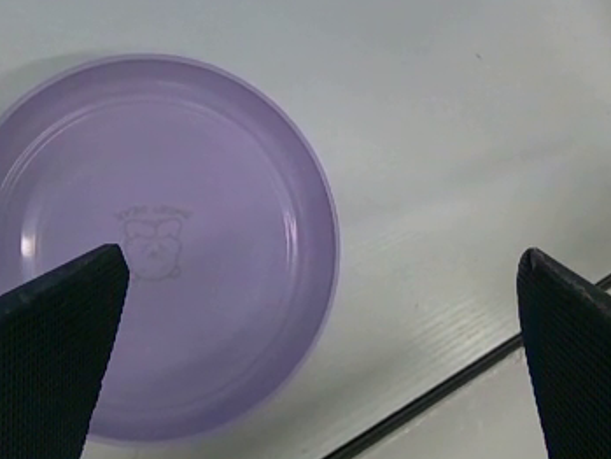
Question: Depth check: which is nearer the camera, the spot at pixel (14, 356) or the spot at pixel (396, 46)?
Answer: Looking at the spot at pixel (14, 356) and the spot at pixel (396, 46), the camera sits closer to the spot at pixel (14, 356).

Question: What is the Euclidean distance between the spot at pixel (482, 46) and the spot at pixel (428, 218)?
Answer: A straight line from the spot at pixel (482, 46) to the spot at pixel (428, 218) would be 14.2 centimetres long.

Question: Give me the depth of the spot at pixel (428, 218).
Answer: The scene depth at the spot at pixel (428, 218) is 46.1 centimetres.

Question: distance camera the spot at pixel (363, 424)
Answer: From the look of it, the spot at pixel (363, 424) is 42.6 centimetres from the camera.

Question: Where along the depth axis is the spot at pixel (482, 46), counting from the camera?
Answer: Seen from the camera, the spot at pixel (482, 46) lies at a depth of 49.8 centimetres.

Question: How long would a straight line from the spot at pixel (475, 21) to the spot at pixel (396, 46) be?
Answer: A string stretched from the spot at pixel (475, 21) to the spot at pixel (396, 46) would measure 7.8 centimetres.

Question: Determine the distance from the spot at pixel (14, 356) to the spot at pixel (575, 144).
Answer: Going straight from the spot at pixel (14, 356) to the spot at pixel (575, 144) covers 50.7 centimetres.

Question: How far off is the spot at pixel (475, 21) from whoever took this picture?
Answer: Measured from the camera, the spot at pixel (475, 21) is 49.7 centimetres away.

